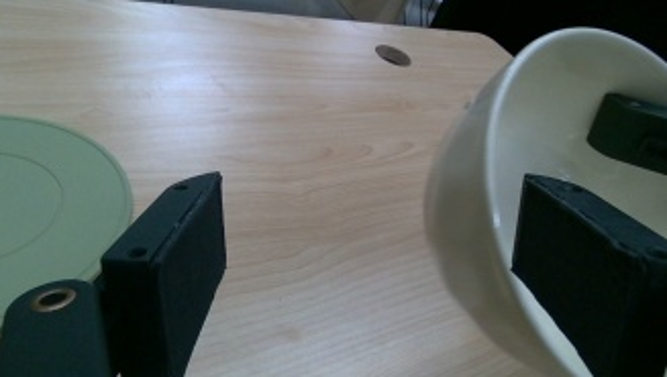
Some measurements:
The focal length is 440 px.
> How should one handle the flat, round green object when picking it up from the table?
It should be grasped gently by its edge and lifted evenly.
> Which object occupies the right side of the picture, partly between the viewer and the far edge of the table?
The object on the right side is a white or cream bowl.
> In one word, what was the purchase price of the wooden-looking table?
Unknown.
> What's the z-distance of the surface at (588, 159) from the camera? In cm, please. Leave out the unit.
18.4
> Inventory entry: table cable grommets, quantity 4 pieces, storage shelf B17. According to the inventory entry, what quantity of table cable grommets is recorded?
The recorded quantity is 4 pieces.
